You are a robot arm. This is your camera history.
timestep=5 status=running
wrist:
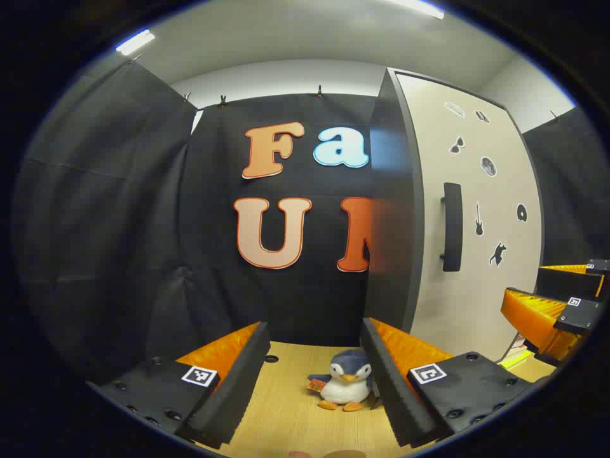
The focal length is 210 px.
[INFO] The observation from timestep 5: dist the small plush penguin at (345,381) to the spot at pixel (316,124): 1.11 meters
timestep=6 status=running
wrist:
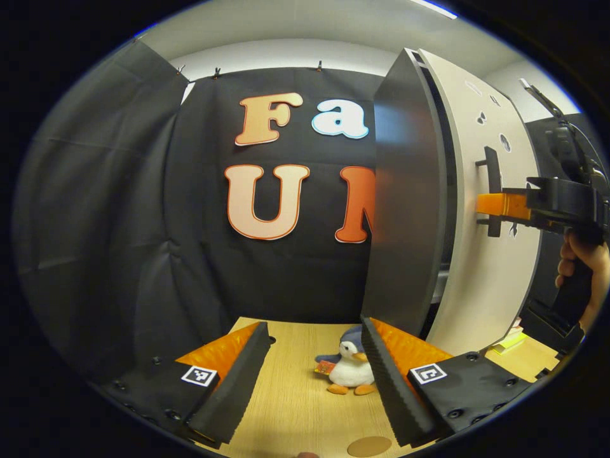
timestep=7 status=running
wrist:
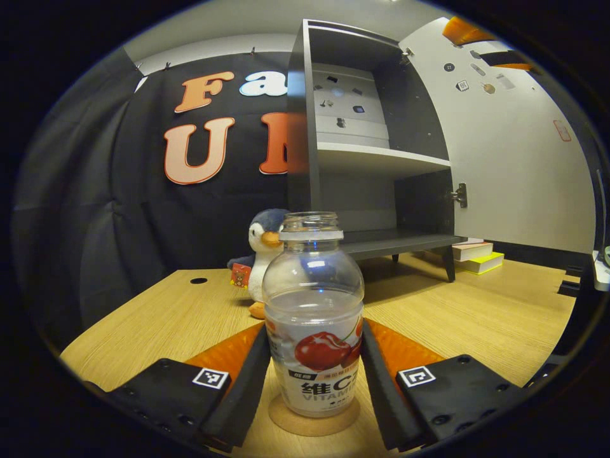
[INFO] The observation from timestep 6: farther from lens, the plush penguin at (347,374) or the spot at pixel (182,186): The spot at pixel (182,186)
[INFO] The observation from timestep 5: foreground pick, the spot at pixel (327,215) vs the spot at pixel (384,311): The spot at pixel (384,311)
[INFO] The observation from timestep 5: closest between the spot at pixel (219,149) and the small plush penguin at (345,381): The small plush penguin at (345,381)
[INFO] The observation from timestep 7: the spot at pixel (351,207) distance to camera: 0.61 meters
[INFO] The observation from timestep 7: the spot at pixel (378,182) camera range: 0.62 meters
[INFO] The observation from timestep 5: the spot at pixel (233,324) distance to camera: 0.81 meters
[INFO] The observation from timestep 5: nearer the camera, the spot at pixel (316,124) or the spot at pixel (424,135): The spot at pixel (424,135)
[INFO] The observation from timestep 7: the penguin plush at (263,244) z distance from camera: 0.37 meters
